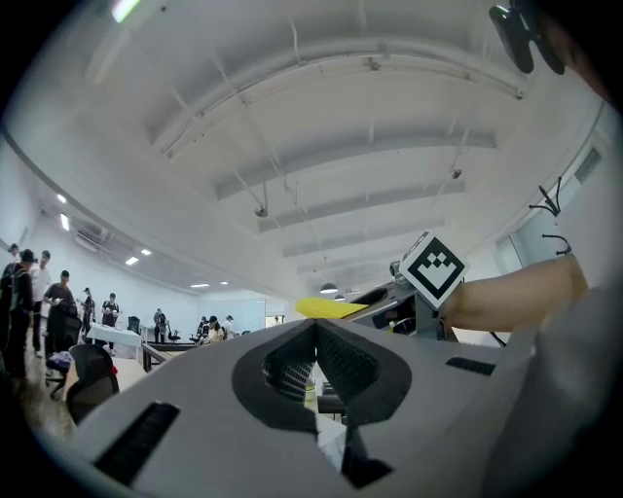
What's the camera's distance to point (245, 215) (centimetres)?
Approximately 312.4 centimetres.
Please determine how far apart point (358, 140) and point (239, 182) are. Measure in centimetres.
About 210.8 centimetres.
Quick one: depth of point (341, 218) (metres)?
Point (341, 218) sits about 3.745 metres away.
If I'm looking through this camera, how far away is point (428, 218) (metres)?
Roughly 3.826 metres.
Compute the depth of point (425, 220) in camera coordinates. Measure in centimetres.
Roughly 392.0 centimetres.
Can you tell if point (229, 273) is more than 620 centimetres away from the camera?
no
